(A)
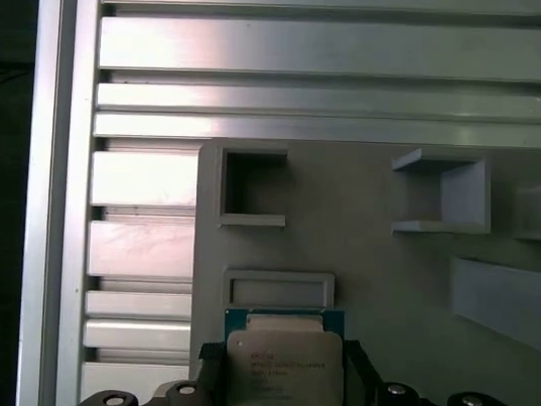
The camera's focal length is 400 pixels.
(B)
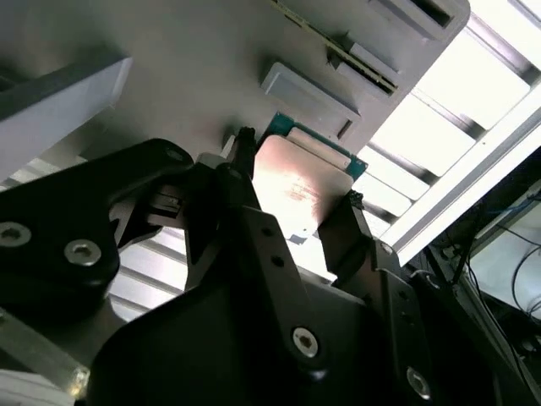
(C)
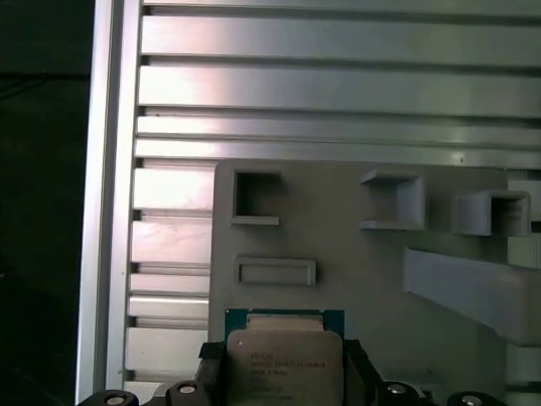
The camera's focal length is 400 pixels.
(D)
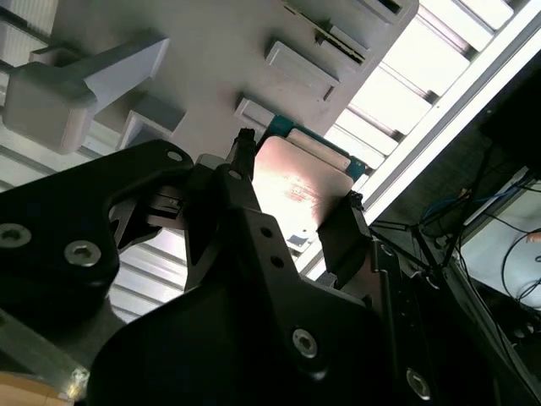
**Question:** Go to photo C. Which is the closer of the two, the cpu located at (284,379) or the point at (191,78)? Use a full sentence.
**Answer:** Between the cpu located at (284,379) and the point at (191,78), the one more in the foreground is the cpu located at (284,379).

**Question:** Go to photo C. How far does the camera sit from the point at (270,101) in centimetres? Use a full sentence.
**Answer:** The camera depth at the point at (270,101) is 30.6 centimetres.

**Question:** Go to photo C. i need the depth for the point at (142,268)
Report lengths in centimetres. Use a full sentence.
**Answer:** The point at (142,268) sits 30.0 centimetres from the camera.

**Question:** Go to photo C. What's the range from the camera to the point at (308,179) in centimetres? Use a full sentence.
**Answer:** In camera coordinates, the point at (308,179) has a depth of 29.7 centimetres.

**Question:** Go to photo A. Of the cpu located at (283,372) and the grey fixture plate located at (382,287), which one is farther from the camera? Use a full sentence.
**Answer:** Seen from the camera, of the grey fixture plate located at (382,287) and the cpu located at (283,372) the further one is the grey fixture plate.

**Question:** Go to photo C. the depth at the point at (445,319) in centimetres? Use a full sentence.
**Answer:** Relative to the camera, the point at (445,319) sits at a depth of 29.5 centimetres.

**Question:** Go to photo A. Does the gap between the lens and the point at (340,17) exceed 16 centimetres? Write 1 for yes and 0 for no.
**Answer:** 1

